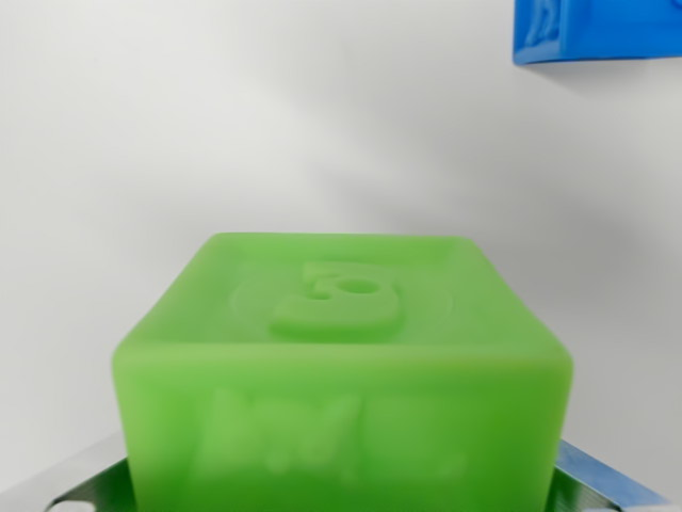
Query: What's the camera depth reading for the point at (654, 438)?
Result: Depth: 244 mm.
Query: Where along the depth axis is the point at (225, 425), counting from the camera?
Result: It's 71 mm away.
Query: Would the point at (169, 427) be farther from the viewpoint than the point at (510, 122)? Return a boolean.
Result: False
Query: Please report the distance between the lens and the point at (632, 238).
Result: Depth: 220 mm.
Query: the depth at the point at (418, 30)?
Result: About 202 mm from the camera.
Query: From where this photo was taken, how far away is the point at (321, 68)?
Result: The camera is 205 mm from the point at (321, 68).
